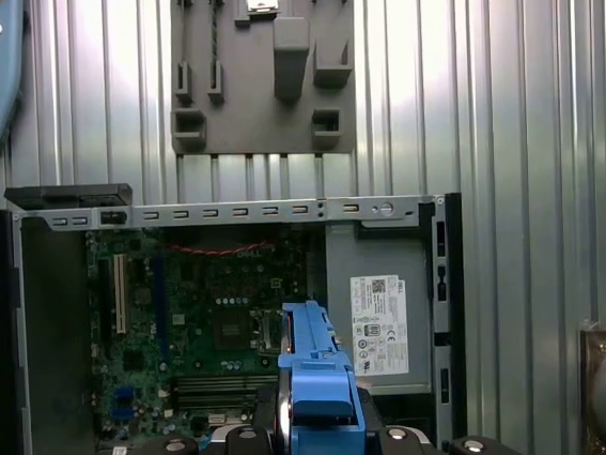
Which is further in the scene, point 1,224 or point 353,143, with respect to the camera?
point 353,143

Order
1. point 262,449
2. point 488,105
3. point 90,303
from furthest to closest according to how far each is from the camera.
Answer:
point 488,105 > point 90,303 > point 262,449

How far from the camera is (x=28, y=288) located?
31.6 cm

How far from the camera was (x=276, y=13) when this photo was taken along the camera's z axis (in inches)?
18.68

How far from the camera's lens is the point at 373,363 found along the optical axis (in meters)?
0.33

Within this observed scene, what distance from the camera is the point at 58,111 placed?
47.7cm

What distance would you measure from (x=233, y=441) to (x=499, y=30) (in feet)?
1.80

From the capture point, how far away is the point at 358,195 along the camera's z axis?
1.608 feet

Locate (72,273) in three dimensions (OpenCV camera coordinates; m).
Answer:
(-0.233, 0.046, 0.415)

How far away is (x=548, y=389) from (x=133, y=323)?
48.5cm

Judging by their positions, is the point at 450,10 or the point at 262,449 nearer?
the point at 262,449

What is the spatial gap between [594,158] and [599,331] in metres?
0.20

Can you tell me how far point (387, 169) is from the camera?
49.5 cm

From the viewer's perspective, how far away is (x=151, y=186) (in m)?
0.48

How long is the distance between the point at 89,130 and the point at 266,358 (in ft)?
1.08

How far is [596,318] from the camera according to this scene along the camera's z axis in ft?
1.64

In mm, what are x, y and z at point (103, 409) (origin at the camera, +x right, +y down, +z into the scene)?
(-222, 202, 452)

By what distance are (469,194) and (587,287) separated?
0.18 m

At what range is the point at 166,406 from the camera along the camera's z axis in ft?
1.49

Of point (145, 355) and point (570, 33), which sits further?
point (570, 33)

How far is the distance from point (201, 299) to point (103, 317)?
11.0 centimetres

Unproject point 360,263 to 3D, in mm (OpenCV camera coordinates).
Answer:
(44, 28, 329)

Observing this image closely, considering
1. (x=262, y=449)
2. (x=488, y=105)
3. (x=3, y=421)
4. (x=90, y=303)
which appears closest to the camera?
(x=262, y=449)
